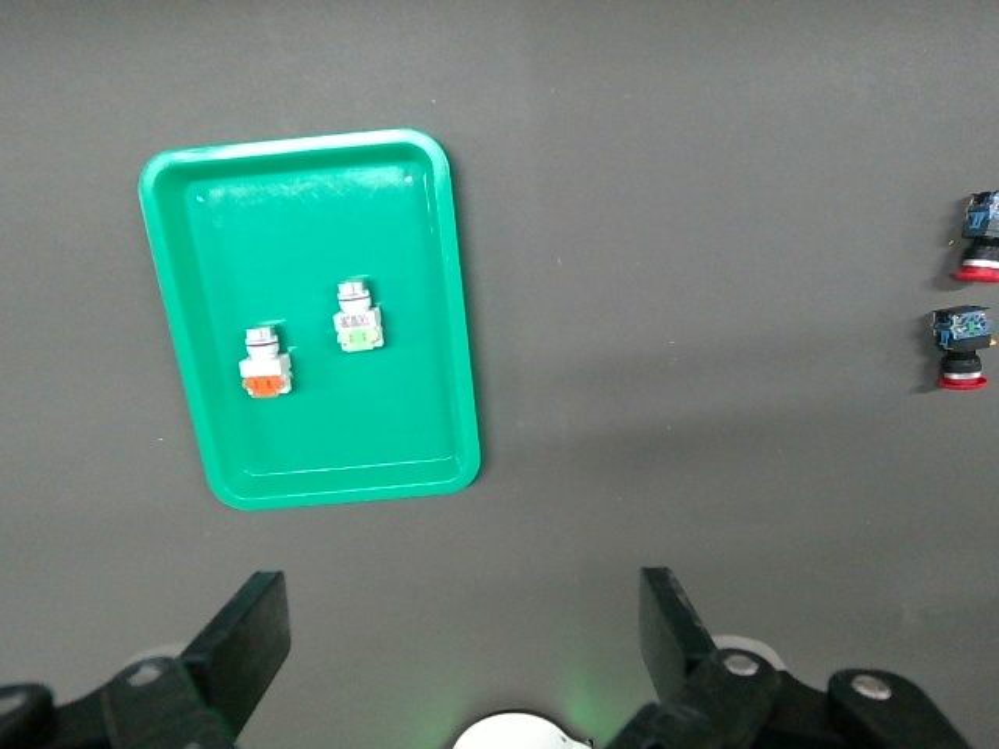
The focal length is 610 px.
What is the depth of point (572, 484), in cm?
61.3
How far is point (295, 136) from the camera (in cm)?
52.1
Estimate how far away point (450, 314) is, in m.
0.537
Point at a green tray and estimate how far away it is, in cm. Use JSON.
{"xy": [258, 227], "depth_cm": 53.8}
